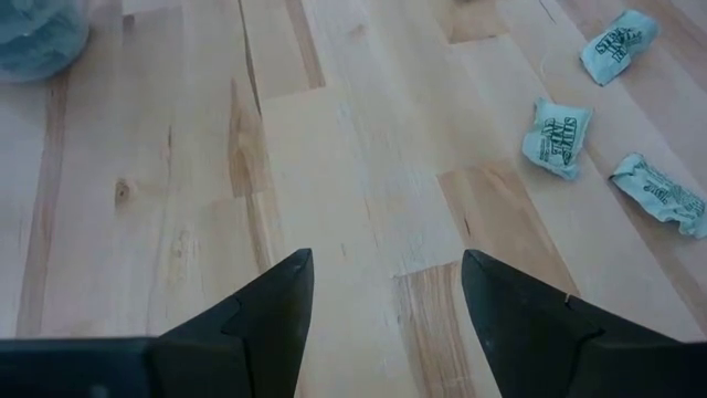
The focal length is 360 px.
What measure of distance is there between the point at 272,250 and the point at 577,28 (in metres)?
0.249

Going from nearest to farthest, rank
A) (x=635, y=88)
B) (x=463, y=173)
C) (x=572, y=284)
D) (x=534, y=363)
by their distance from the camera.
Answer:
(x=534, y=363) < (x=572, y=284) < (x=463, y=173) < (x=635, y=88)

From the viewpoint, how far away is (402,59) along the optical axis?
0.235 meters

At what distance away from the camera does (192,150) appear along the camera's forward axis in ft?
0.684

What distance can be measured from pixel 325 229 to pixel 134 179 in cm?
11.4

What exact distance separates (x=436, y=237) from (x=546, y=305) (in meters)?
0.112

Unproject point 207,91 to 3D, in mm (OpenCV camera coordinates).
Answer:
(-96, -71, 228)

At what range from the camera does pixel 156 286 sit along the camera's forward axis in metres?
0.174

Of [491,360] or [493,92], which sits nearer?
[491,360]

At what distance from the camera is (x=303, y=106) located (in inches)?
8.65

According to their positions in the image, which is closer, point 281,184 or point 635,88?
point 281,184

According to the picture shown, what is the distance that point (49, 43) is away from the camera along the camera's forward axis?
0.225m

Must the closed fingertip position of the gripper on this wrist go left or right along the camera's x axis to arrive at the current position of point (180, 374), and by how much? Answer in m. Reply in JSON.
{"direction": "left", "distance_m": 0.030}

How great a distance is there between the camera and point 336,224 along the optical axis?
18.6 cm

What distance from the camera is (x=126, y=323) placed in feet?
0.549

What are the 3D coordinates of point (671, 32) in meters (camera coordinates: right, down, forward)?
(0.211, -0.114, 0.238)

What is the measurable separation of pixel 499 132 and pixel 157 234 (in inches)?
7.78

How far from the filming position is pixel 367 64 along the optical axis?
0.766 feet

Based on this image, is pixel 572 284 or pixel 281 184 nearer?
pixel 572 284

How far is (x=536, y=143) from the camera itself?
19.7cm

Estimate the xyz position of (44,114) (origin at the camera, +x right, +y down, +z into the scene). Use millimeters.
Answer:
(-197, -56, 224)

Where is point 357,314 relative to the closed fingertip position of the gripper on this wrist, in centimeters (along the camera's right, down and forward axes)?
(-1.0, 3.3, 5.6)

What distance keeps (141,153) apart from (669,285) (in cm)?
28.6

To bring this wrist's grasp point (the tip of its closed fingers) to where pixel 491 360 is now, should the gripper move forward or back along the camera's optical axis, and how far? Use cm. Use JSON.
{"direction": "back", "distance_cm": 2.1}

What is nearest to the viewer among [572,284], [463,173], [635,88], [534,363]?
[534,363]

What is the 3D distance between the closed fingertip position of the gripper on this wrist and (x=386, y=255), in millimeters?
69

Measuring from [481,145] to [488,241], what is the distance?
0.058 m
